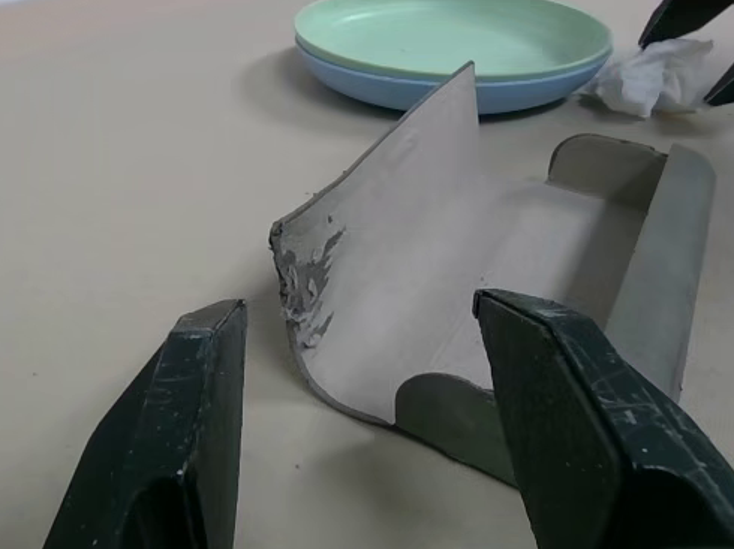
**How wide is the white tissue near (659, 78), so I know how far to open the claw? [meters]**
0.030 m, roughly.

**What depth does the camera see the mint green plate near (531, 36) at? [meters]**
0.393 m or so.

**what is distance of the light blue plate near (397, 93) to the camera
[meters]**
0.294 m, roughly.

